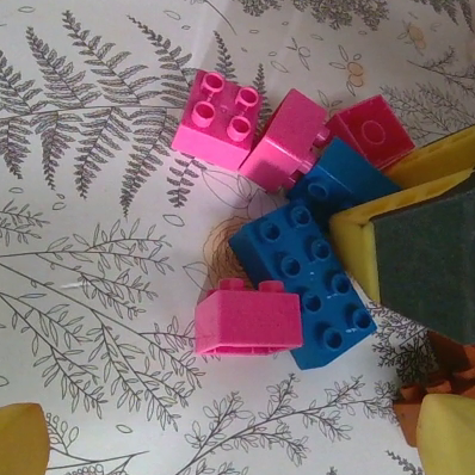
The left/right displacement of the magenta-pink lego at (x=369, y=127) relative to the tool tip is 7 cm right.
The left/right displacement of the blue lego at (x=282, y=246) relative to the tool tip is 2 cm right.
Pointing the fingers straight at the pink brick at (x=215, y=131) calls for a shift of 1 cm left and 3 cm up.
